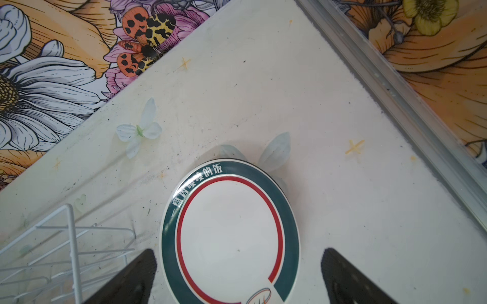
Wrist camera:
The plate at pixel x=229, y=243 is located 4.9 in from the end effector's fingertips.
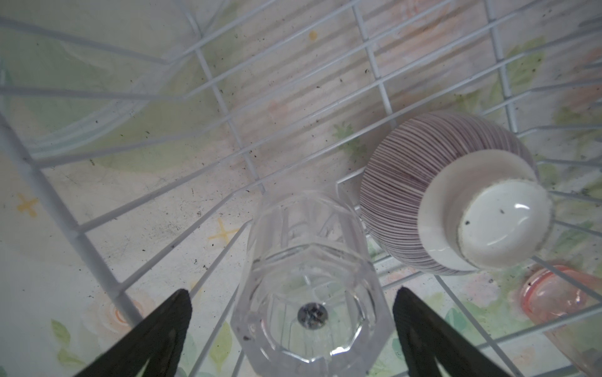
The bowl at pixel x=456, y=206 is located 3.8 in from the end effector's fingertips.
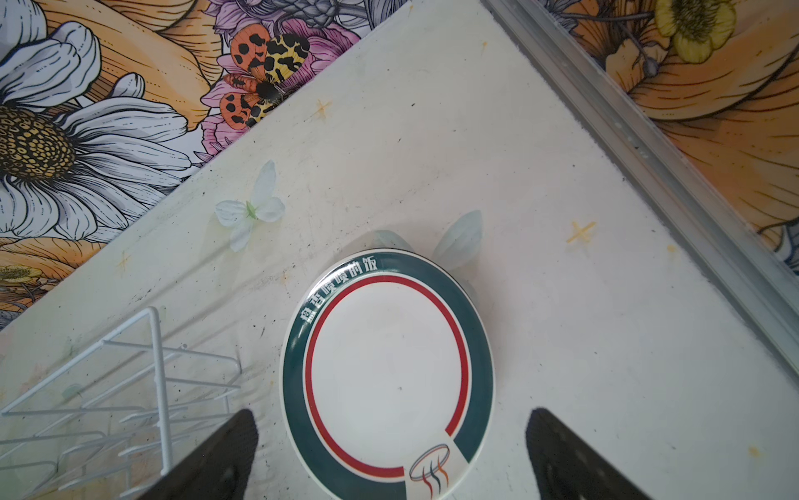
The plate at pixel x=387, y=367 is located 5.3 in from the end effector's fingertips.
